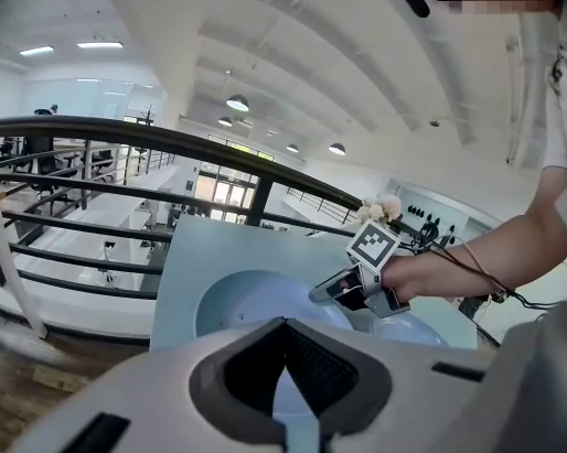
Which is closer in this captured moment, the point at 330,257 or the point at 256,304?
the point at 256,304

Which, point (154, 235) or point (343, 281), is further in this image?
point (154, 235)

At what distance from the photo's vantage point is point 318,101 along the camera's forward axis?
4434 millimetres

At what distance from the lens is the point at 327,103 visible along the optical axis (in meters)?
4.341

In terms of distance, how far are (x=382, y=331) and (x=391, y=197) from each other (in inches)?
14.97

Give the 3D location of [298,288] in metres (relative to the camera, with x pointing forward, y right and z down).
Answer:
(0.329, 0.031, 0.127)

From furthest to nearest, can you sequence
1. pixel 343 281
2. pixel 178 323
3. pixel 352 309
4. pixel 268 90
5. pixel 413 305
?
pixel 268 90
pixel 413 305
pixel 352 309
pixel 343 281
pixel 178 323

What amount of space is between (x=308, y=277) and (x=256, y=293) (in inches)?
7.38

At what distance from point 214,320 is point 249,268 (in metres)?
0.183

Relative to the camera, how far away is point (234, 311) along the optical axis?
244mm

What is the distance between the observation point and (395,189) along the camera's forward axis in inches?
211.31

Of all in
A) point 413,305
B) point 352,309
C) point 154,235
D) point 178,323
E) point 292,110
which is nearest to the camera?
point 178,323

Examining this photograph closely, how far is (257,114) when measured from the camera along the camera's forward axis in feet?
19.122

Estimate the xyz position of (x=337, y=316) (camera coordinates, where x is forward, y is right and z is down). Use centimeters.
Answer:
(28.3, 10.2, 17.1)

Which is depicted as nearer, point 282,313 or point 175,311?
point 175,311

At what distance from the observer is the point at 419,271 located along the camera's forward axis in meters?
0.217

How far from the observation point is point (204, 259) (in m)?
0.347

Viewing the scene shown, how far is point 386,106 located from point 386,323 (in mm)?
5126

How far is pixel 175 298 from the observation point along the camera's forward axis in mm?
224

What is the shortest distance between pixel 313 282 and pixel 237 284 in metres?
0.222

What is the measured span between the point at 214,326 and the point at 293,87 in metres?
5.661

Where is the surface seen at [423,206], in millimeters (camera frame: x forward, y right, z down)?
(4775, 4769, -743)

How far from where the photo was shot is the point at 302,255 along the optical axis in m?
0.572
